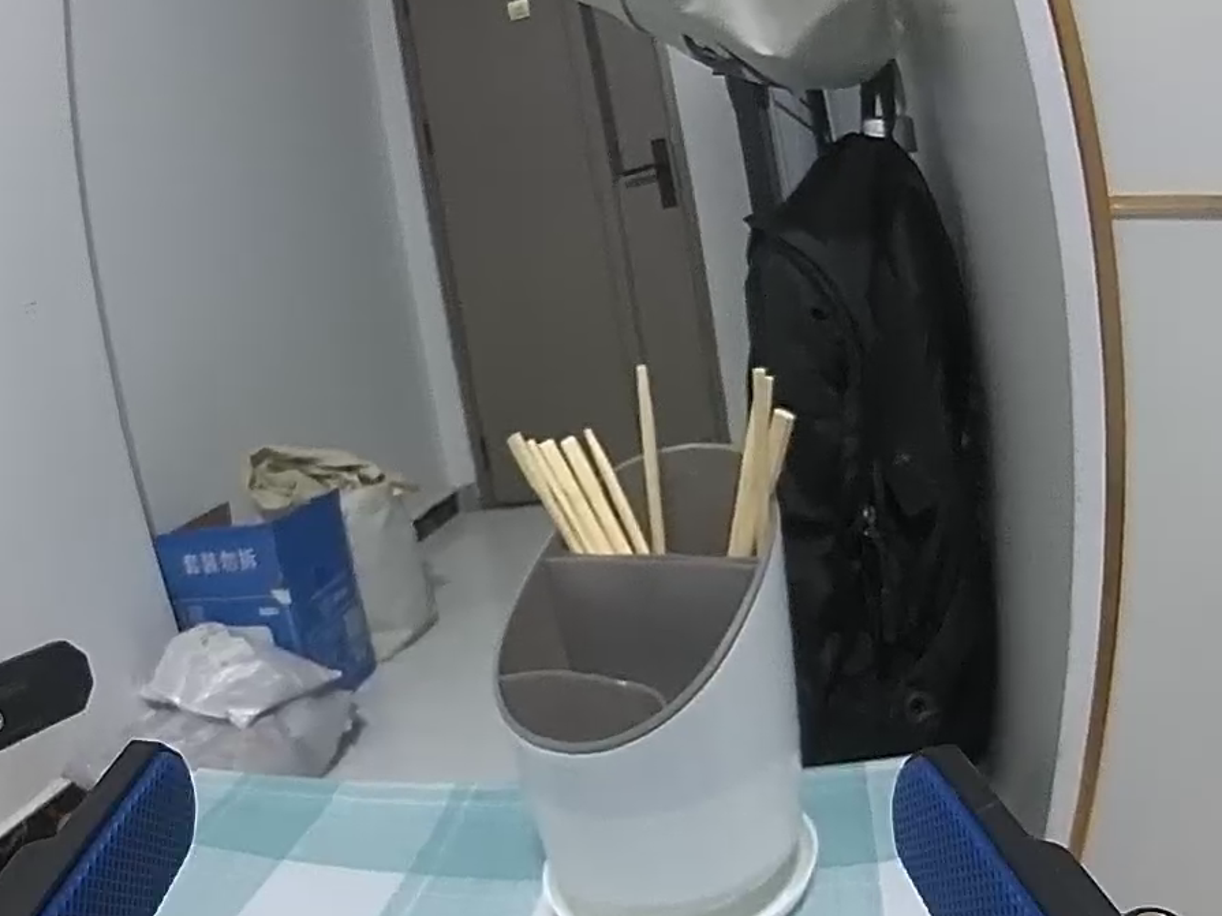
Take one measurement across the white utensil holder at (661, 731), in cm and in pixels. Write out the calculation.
True size ≈ 10.5 cm
Opposite edges: (504, 726), (795, 692)
Size in pixels = √((795 − 504)² + (726 − 692)²) = 293 px
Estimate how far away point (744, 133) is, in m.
0.944
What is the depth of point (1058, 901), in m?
0.070
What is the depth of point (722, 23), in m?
0.404
